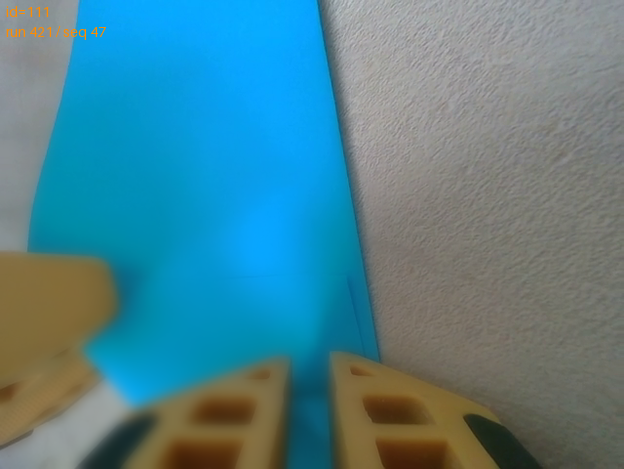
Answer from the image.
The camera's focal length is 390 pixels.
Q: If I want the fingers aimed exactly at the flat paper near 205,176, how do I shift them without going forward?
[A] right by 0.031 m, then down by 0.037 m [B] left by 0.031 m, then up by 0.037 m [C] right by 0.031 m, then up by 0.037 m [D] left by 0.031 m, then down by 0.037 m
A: B
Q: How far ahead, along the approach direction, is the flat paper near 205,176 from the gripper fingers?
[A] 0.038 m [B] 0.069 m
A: A
